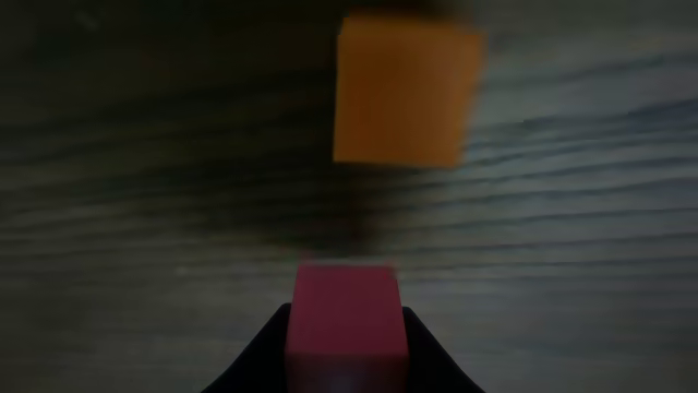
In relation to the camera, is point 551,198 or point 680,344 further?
point 680,344

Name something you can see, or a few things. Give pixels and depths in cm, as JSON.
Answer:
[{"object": "orange cube", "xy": [406, 90], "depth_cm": 6.7}, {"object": "red cube", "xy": [346, 311], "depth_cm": 8.1}]

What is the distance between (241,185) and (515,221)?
0.087 meters

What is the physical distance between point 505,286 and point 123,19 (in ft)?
0.466

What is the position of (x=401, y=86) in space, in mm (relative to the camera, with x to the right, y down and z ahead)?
(11, -21, 66)

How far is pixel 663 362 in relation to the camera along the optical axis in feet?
0.465

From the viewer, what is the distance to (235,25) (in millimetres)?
87

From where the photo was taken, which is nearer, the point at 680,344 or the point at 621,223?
the point at 621,223

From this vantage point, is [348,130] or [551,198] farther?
[551,198]

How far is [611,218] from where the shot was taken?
109mm

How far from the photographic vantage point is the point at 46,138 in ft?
0.350

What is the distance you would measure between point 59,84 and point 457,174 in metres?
0.116

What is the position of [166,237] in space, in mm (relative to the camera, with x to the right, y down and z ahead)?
(-62, 14, 124)

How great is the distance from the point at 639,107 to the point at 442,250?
0.066 metres

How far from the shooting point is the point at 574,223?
0.362 feet

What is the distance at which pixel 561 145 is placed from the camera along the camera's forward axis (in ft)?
0.321

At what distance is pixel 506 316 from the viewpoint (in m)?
0.134

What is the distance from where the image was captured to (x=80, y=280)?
13.9 cm
